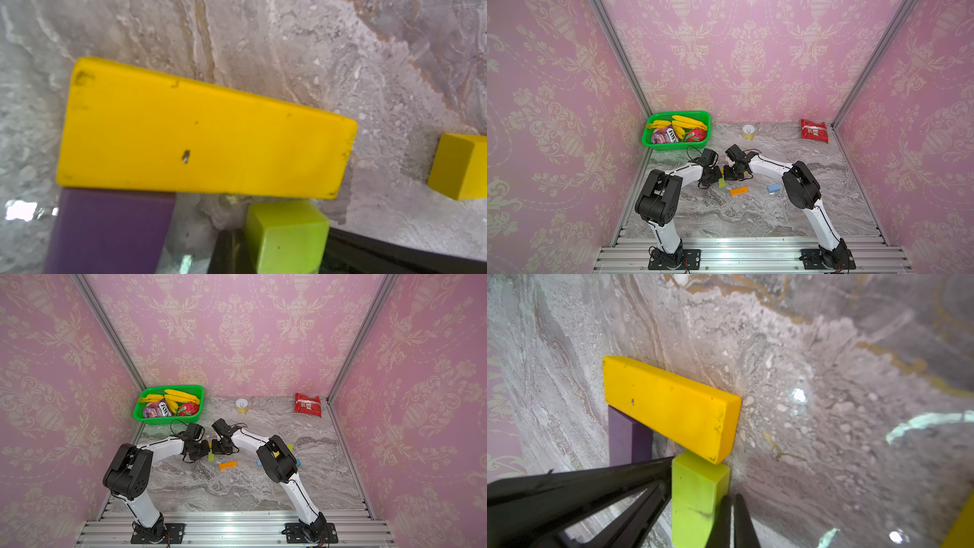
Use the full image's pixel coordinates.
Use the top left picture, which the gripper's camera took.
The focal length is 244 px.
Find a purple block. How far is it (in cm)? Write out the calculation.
Pixel: (104, 250)
Edge pixels: (49, 246), (156, 270)
Apparent size = √((156 − 49)² + (270 − 246)²) = 110 px
Real size ≈ 2.8 cm
Distance = focal length × real size ÷ apparent size = 244 × 2.8 ÷ 110 = 6.2 cm
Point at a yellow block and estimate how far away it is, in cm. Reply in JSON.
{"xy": [206, 129], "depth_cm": 6.8}
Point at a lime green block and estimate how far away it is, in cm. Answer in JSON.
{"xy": [288, 250], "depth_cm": 8.9}
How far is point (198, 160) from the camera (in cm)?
6.9
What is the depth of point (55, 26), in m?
0.06
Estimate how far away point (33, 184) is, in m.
0.07
